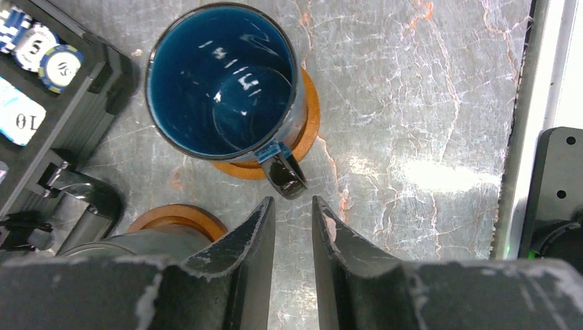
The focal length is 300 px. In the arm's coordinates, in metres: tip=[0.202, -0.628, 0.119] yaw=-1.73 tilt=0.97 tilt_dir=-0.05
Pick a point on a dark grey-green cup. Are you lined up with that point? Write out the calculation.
Dark grey-green cup: pixel (124, 240)
Spot straight below the gripper: (311, 198)
Offset right in the picture ~ -0.103 m
Offset up in the picture ~ -0.023 m
Picture right, in the arm's axes = (cos(yaw), sin(yaw)) = (cos(-1.73), sin(-1.73)) = (-0.159, -0.987)
Picture up, in the arm's axes = (-sin(yaw), cos(yaw)) = (0.987, -0.159)
Move = offset right * picture right + offset up * picture up = -0.103 * (-0.159, -0.987) + (-0.023) * (0.987, -0.159) = (-0.006, 0.105) m
New position = tip + move = (0.202, -0.628) + (-0.006, 0.105) = (0.196, -0.523) m
Distance to move = sqrt((-0.006)**2 + 0.105**2) = 0.105 m
Lined up (within 0.02 m)? 0.105 >= 0.02, so no
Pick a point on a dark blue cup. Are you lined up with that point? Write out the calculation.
Dark blue cup: pixel (223, 79)
Spot straight below the gripper: (311, 198)
Offset right in the picture ~ -0.060 m
Offset up in the picture ~ 0.089 m
Picture right, in the arm's axes = (cos(yaw), sin(yaw)) = (cos(-1.73), sin(-1.73)) = (-0.159, -0.987)
Picture up, in the arm's axes = (-sin(yaw), cos(yaw)) = (0.987, -0.159)
Move = offset right * picture right + offset up * picture up = -0.060 * (-0.159, -0.987) + 0.089 * (0.987, -0.159) = (0.097, 0.045) m
New position = tip + move = (0.202, -0.628) + (0.097, 0.045) = (0.299, -0.583) m
Distance to move = sqrt(0.097**2 + 0.045**2) = 0.107 m
Lined up (within 0.02 m)? 0.107 >= 0.02, so no
